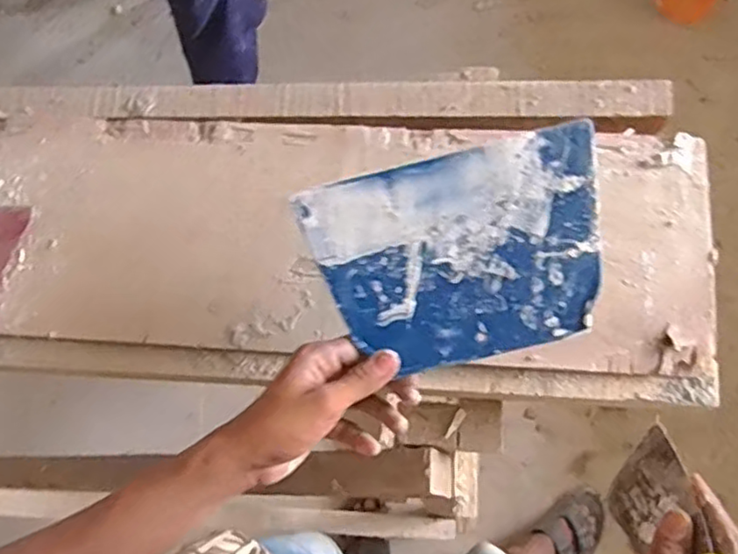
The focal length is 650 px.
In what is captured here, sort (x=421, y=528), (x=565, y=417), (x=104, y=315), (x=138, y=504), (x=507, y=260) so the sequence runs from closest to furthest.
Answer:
(x=138, y=504), (x=507, y=260), (x=104, y=315), (x=421, y=528), (x=565, y=417)

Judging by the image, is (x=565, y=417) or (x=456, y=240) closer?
(x=456, y=240)

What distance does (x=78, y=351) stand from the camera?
0.554m

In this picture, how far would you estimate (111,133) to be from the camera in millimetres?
600

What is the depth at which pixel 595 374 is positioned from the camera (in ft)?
1.679

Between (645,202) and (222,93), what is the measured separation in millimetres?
393

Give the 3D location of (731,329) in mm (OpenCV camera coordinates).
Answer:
(975, 140, 1760)

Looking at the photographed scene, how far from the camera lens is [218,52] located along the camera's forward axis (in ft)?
4.394

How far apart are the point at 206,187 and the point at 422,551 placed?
1047 millimetres

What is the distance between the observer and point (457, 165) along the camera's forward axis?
47.0 centimetres

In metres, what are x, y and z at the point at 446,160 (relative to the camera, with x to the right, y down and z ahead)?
(0.056, -0.084, 0.473)

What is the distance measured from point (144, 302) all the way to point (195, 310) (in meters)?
0.045

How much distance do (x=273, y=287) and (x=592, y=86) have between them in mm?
330

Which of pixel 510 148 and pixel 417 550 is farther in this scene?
pixel 417 550

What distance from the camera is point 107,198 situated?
58.0 cm

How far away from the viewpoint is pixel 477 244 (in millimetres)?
466

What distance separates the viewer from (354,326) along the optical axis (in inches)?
18.51

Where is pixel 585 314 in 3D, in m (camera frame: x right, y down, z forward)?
(0.149, 0.026, 0.453)

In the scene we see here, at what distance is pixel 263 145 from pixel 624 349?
13.74 inches

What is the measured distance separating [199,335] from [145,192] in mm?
138

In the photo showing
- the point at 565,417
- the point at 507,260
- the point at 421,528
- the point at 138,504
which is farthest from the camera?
the point at 565,417

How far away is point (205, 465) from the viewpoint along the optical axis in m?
0.413
